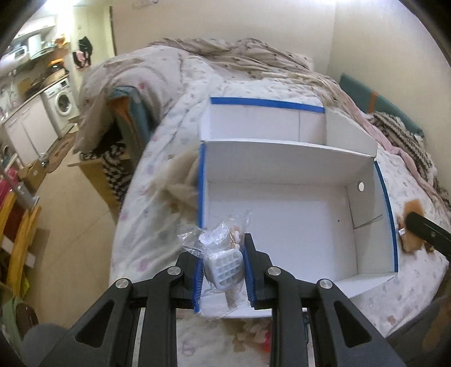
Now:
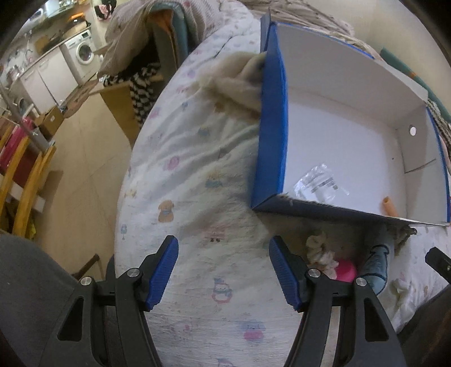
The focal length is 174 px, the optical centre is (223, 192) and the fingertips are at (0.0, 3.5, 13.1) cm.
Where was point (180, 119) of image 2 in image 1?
[144, 225]
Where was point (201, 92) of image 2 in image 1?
[158, 194]
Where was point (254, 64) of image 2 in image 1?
[197, 168]
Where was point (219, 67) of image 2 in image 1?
[170, 172]
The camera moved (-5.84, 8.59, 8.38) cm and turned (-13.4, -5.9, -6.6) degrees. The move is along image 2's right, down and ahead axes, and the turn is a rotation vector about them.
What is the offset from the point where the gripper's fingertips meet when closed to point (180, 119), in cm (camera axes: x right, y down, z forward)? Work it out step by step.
Match in image 1: (144, 225)
Lens distortion: too large to triangulate
Depth ≈ 24.8 cm
Right of the camera ≈ -6.7 cm
Down from the camera ≈ -11.2 cm
From the fingertips = (right, down, depth) − fingertips = (-6.7, -11.2, 24.8) − (0.0, 3.5, 13.1) = (-6.7, -14.7, 11.7) cm
Between the fingers? no
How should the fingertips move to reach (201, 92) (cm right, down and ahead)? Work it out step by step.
Match in image 1: (158, 194)
Lens distortion: too large to triangulate
Depth ≈ 27.1 cm
Right of the camera ≈ -4.0 cm
Down from the camera ≈ -17.8 cm
From the fingertips = (right, down, depth) − fingertips = (-4.0, -17.8, 27.1) − (0.0, 3.5, 13.1) = (-4.0, -21.3, 14.0) cm
Between the fingers? no
